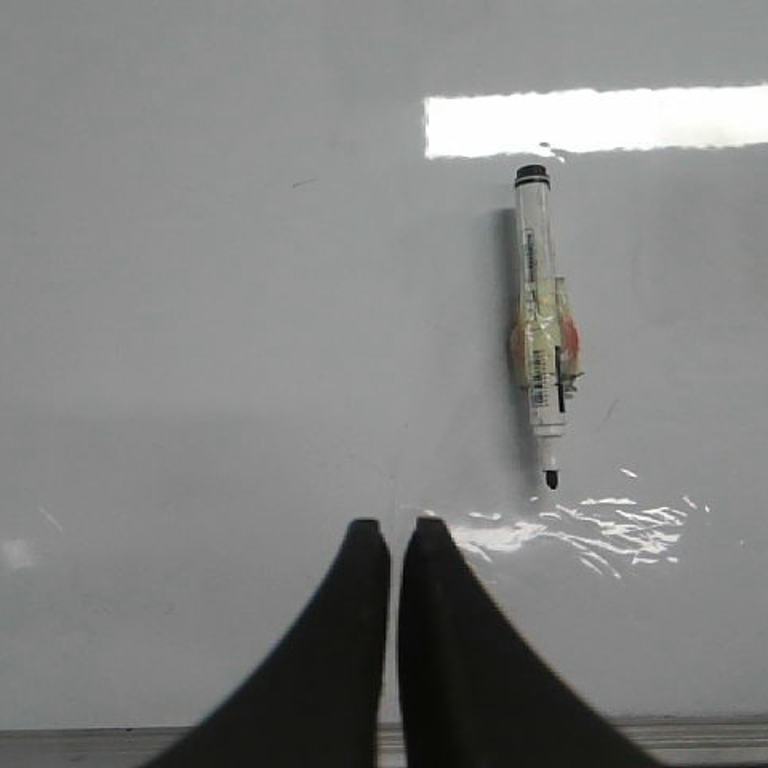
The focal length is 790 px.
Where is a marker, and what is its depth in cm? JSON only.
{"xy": [546, 343], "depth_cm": 32.5}
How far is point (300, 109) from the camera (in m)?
0.37
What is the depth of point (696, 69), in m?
0.38
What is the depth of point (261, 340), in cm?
34.8
